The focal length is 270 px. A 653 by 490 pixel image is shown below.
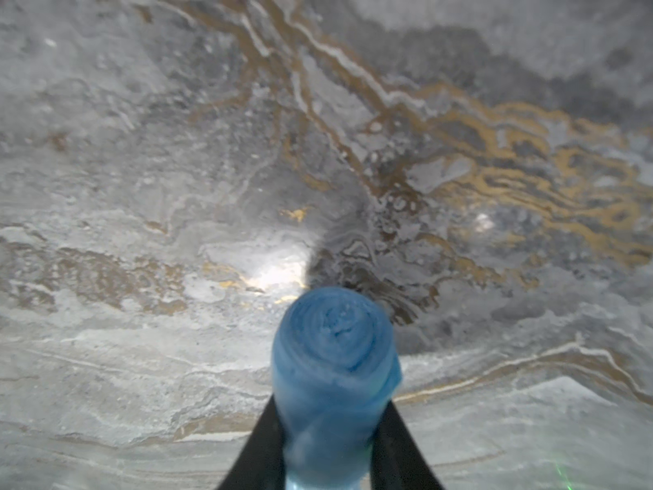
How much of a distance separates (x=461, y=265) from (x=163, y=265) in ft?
0.355

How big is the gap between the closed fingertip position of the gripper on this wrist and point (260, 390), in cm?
5.0

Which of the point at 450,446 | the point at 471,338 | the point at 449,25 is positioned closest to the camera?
the point at 449,25

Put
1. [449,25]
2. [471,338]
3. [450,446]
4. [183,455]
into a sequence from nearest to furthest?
[449,25], [471,338], [450,446], [183,455]

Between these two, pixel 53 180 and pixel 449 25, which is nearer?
pixel 449 25

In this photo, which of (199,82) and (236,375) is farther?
(236,375)

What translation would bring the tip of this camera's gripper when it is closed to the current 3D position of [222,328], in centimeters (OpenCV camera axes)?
(-4.6, -1.6, 2.0)

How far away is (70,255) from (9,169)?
0.112 ft

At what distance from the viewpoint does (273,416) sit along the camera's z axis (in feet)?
0.249

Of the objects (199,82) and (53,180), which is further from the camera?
(53,180)

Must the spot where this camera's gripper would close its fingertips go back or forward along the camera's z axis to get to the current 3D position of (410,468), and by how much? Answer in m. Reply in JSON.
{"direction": "back", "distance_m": 0.036}

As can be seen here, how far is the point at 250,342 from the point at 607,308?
126 millimetres

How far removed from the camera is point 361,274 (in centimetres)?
9.1

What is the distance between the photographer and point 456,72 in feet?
0.213

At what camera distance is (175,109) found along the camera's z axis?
3.20 inches

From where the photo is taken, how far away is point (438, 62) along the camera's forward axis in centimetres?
6.5

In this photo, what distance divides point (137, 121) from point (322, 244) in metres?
0.067

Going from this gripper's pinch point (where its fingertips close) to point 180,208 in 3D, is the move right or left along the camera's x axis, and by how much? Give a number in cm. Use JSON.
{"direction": "left", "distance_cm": 5.3}

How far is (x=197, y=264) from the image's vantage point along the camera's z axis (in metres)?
0.104

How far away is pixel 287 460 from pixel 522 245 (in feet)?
0.291

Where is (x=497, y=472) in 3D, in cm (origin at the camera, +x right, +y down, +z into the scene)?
(7.8, 9.6, 12.4)

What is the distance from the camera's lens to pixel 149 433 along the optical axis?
16.6 cm

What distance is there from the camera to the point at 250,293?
10.5 centimetres

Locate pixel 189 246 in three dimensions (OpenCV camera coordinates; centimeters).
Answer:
(-5.0, 0.0, 10.1)

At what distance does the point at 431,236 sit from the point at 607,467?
122 mm

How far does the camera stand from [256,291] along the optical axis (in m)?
0.104

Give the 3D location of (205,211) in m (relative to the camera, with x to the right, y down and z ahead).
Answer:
(-0.041, -0.011, 0.094)
